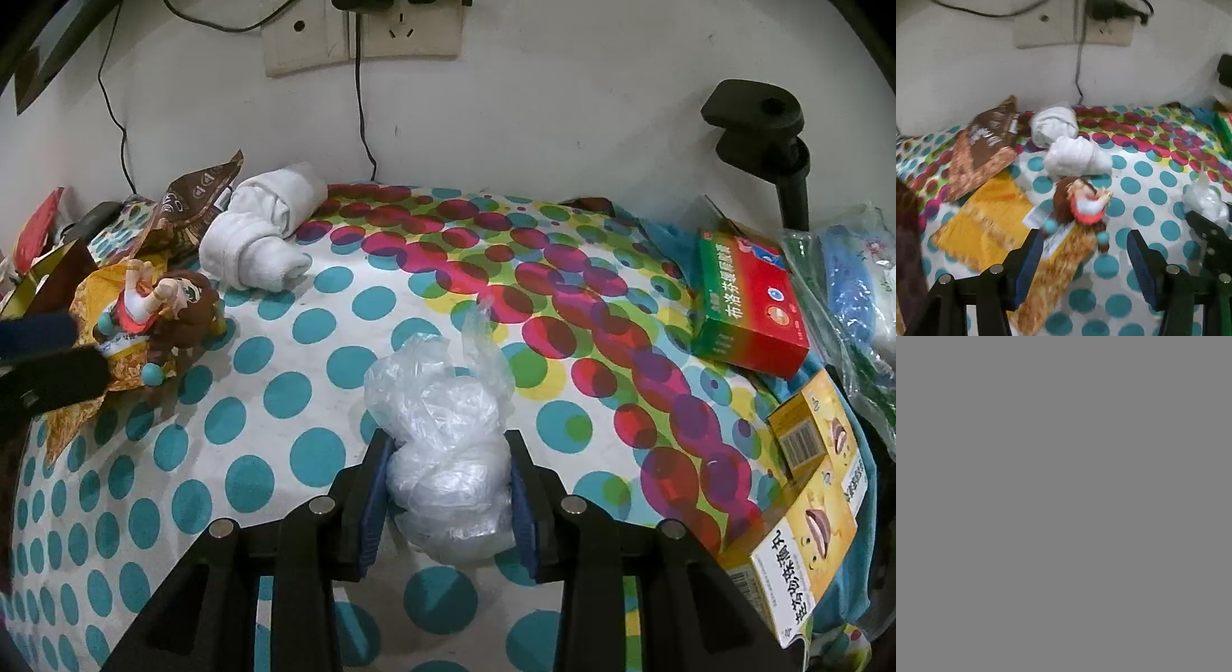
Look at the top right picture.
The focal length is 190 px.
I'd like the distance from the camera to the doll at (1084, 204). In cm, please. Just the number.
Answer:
13.4
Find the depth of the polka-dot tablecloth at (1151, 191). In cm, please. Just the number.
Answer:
20.2
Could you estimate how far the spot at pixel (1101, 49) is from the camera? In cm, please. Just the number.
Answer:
24.1
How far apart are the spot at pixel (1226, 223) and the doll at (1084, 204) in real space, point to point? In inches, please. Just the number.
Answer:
6.3
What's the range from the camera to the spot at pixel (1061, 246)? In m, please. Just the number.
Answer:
0.136
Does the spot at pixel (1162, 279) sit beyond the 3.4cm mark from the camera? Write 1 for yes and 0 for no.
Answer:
1
